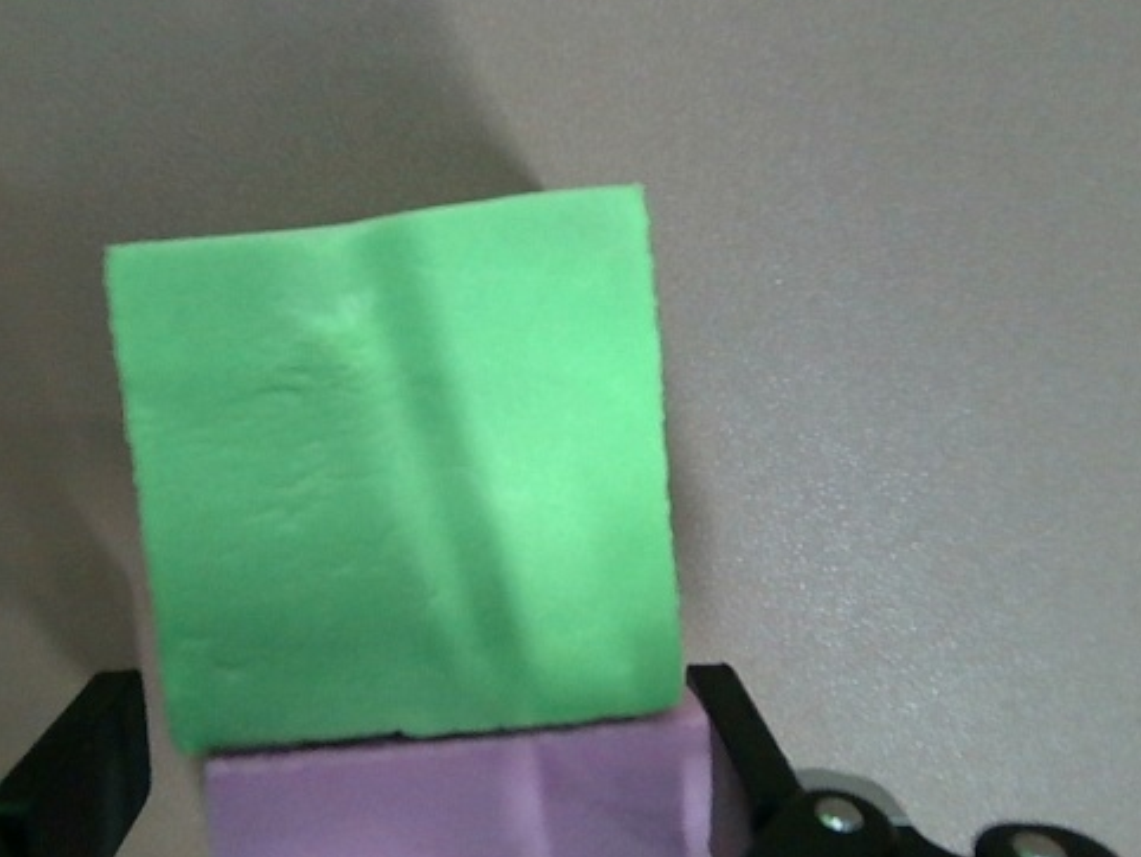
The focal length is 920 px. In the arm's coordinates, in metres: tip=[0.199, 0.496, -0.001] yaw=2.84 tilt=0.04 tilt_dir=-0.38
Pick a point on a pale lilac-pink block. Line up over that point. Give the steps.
Pale lilac-pink block: at (585, 817)
Going straight down, the gripper lands at: (419, 680)
Gap right in the picture ≈ 0.026 m
Gap up in the picture ≈ 0.007 m (measured in the arm's xy plane; from this camera angle, the point appears below the landing spot)
Picture right, in the arm's axes = (cos(yaw), sin(yaw)) = (cos(2.84), sin(2.84)) = (-0.955, 0.297)
Picture up, in the arm's axes = (-sin(yaw), cos(yaw)) = (-0.297, -0.955)
Move = gap right × picture right + gap up × picture up = 0.026 × (-0.955, 0.297) + 0.007 × (-0.297, -0.955) = (-0.027, 0.001) m
Goal = tip + move = (0.199, 0.496) + (-0.027, 0.001) = (0.172, 0.497) m
Distance to move = √((-0.027)² + 0.001²) = 0.027 m
Lined up before the move (within 0.02 m)? 0.027 ≥ 0.02, so no
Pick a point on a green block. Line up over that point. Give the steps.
Green block: at (396, 415)
Going straight down, the gripper lands at: (419, 680)
Gap right in the picture ≈ 0.005 m (measured in the arm's xy plane; from this camera angle, the point appears left of the landing spot)
Gap up in the picture ≈ 0.059 m
Picture right, in the arm's axes = (cos(yaw), sin(yaw)) = (cos(2.84), sin(2.84)) = (-0.955, 0.297)
Picture up, in the arm's axes = (-sin(yaw), cos(yaw)) = (-0.297, -0.955)
Move = gap right × picture right + gap up × picture up = 0.005 × (-0.955, 0.297) + 0.059 × (-0.297, -0.955) = (-0.022, -0.055) m
Goal = tip + move = (0.199, 0.496) + (-0.022, -0.055) = (0.177, 0.441) m
Distance to move = √((-0.022)² + (-0.055)²) = 0.059 m
Lined up before the move (within 0.02 m)? 0.059 ≥ 0.02, so no
